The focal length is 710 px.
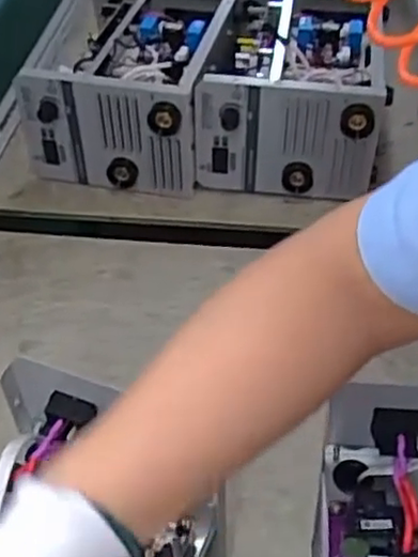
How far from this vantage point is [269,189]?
0.911 meters

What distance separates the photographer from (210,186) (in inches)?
36.25

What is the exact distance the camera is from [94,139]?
889mm

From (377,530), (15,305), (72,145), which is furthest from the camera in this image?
(72,145)

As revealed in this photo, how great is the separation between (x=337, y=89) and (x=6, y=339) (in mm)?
464

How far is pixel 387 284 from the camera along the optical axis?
331 millimetres

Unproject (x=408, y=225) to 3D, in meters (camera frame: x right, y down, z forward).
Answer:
(0.090, -0.024, 0.319)

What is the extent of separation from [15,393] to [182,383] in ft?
0.636

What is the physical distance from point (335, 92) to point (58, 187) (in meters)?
0.372

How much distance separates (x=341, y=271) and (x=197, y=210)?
0.571 meters

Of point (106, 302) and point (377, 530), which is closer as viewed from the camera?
point (377, 530)

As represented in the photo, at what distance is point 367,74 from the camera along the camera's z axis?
0.908m

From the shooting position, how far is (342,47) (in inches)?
37.09

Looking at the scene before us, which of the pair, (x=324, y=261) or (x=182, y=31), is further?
(x=182, y=31)

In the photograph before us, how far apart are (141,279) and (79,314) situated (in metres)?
0.081

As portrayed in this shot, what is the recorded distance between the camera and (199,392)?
1.054 ft

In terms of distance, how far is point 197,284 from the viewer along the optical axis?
80.0cm

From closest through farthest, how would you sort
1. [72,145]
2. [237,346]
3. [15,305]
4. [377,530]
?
[237,346], [377,530], [15,305], [72,145]

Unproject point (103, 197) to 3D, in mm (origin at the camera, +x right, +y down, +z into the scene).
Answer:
(-137, -105, 925)

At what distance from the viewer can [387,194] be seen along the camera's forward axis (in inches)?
13.56

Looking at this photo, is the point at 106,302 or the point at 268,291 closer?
the point at 268,291

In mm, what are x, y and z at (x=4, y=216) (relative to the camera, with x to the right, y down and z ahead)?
(-258, -78, 906)

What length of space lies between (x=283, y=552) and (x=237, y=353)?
1.094 feet
